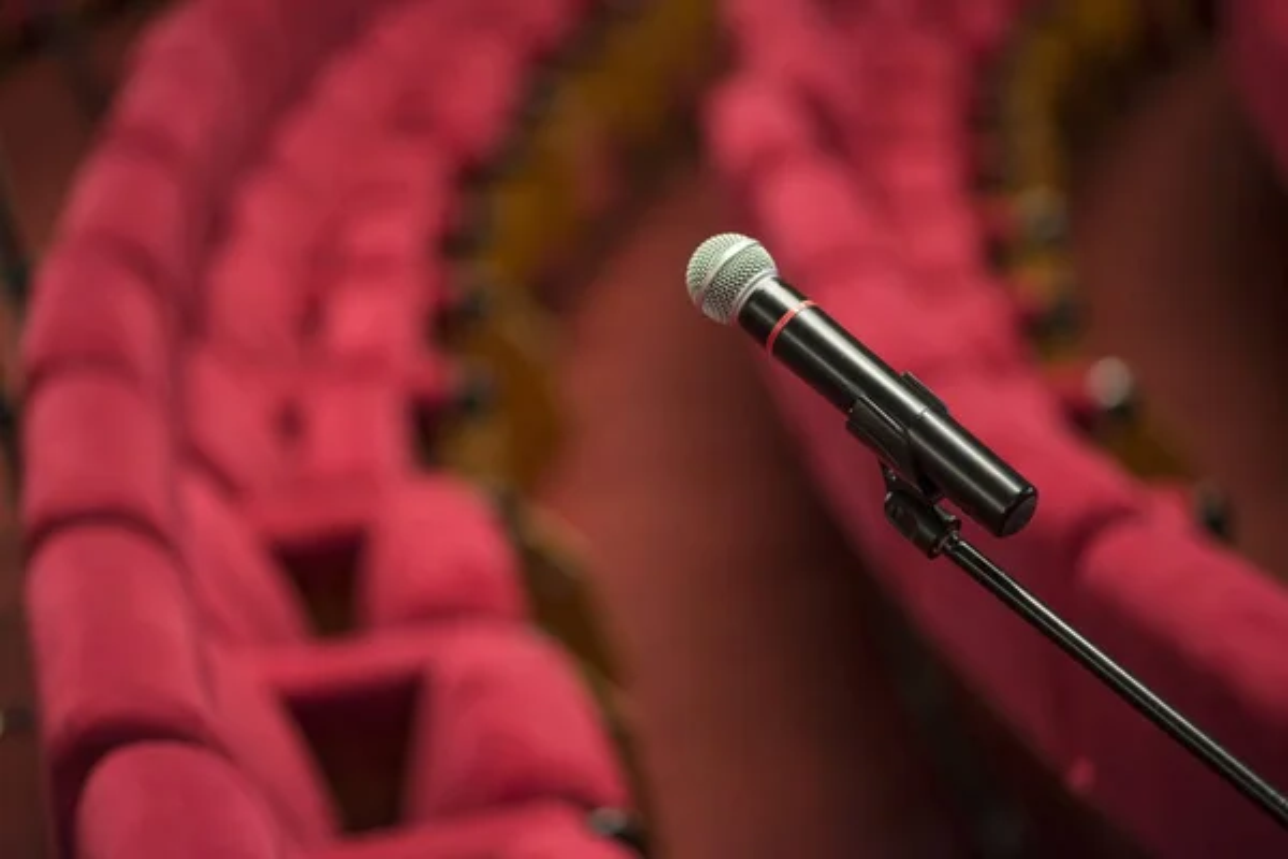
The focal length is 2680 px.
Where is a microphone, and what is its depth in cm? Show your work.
Pixel: (857, 385)
Edge pixels: (698, 248), (1025, 522)
Apparent size = sqrt((1025 - 698)^2 + (522 - 248)^2) = 427 px
True size: about 23.1 cm
Depth = focal length * true size / apparent size = 2680 * 23.1 / 427 = 145.0 cm
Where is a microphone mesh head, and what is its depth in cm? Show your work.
Pixel: (726, 273)
Edge pixels: (698, 308), (754, 239)
Apparent size = sqrt((754 - 698)^2 + (308 - 239)^2) = 89 px
True size: about 4.9 cm
Depth = focal length * true size / apparent size = 2680 * 4.9 / 89 = 147.6 cm
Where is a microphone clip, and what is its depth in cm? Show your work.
Pixel: (919, 516)
Edge pixels: (881, 467), (947, 546)
Apparent size = sqrt((947 - 881)^2 + (546 - 467)^2) = 103 px
True size: about 5.7 cm
Depth = focal length * true size / apparent size = 2680 * 5.7 / 103 = 148.3 cm
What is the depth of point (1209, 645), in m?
2.064
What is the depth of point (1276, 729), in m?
1.971
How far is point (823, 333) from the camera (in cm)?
145.3
